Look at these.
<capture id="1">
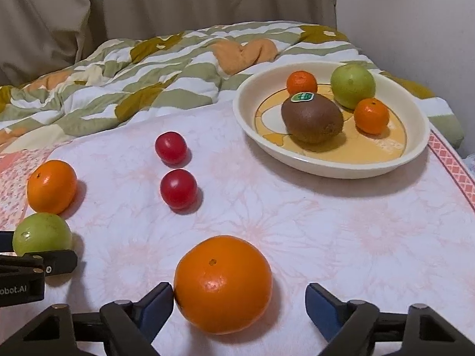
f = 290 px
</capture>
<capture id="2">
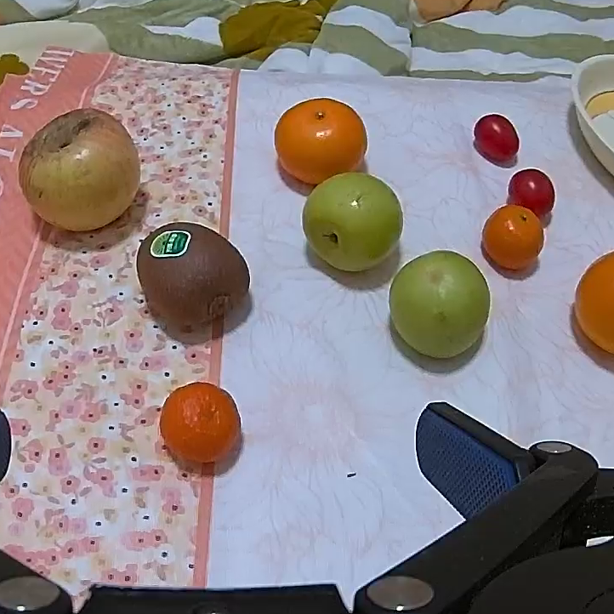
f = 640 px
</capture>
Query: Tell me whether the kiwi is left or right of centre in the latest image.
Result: left
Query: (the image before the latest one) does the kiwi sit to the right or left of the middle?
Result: right
